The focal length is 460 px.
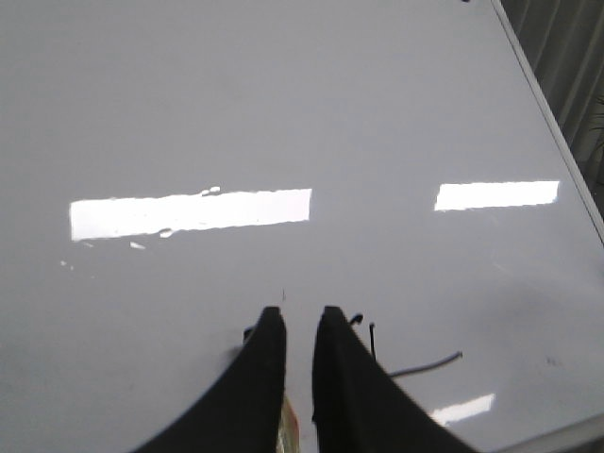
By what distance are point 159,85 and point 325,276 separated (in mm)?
214

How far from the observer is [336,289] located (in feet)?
1.28

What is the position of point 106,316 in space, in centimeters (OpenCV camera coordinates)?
(-12.9, 7.1, 30.8)

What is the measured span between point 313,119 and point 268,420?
0.40m

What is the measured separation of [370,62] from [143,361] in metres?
0.39

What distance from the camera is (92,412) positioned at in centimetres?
28.3

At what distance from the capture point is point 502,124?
0.59m

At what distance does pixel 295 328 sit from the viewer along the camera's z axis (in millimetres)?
360

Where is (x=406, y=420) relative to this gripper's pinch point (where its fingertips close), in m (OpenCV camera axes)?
(0.016, -0.002, -0.047)

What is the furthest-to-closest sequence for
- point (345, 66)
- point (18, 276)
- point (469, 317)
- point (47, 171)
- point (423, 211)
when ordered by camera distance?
point (345, 66) → point (423, 211) → point (469, 317) → point (47, 171) → point (18, 276)

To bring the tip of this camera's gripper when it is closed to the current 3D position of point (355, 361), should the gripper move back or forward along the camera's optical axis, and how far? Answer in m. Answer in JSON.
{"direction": "back", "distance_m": 0.026}

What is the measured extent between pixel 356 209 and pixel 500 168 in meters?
0.22

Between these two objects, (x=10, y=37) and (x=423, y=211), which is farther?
(x=423, y=211)

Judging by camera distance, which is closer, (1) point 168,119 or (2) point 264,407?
(2) point 264,407

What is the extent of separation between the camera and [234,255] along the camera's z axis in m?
0.36

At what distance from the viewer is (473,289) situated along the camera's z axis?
45.5 cm

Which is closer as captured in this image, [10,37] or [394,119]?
[10,37]

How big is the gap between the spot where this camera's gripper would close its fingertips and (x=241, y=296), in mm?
243

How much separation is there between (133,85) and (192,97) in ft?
0.16

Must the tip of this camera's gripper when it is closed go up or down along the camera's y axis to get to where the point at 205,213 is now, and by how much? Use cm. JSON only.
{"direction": "up", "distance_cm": 2.8}

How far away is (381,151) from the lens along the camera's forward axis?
0.48m

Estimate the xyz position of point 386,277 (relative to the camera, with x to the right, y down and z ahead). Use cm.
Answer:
(7.5, 6.3, 41.6)

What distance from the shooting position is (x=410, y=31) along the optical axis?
58.1 centimetres

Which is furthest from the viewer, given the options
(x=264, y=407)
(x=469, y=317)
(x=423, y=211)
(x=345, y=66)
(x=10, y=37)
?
(x=345, y=66)

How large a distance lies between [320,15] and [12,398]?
0.45m

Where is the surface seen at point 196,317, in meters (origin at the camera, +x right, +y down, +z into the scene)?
(-0.075, 0.078, 0.332)

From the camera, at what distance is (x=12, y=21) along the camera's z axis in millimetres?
363
